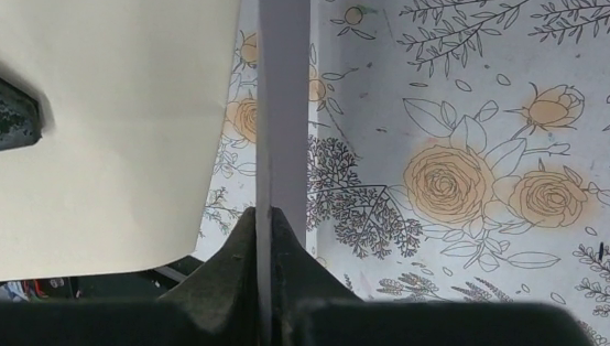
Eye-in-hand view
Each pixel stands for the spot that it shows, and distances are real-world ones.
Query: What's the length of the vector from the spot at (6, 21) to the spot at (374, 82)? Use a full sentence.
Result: The vector from the spot at (6, 21) to the spot at (374, 82) has a length of 15.8 centimetres.
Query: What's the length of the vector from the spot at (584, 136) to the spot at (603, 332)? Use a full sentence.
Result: The vector from the spot at (584, 136) to the spot at (603, 332) has a length of 9.0 centimetres.
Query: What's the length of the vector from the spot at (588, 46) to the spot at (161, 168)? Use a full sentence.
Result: The vector from the spot at (588, 46) to the spot at (161, 168) has a length of 15.9 centimetres.
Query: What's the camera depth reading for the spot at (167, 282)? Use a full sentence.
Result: The spot at (167, 282) sits 36.8 centimetres from the camera.
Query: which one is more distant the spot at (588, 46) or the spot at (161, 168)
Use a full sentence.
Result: Comparing the spot at (588, 46) with the spot at (161, 168), the object at greater depth is the spot at (588, 46).
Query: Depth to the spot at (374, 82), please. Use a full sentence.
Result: The estimated depth of the spot at (374, 82) from the camera is 22.4 centimetres.
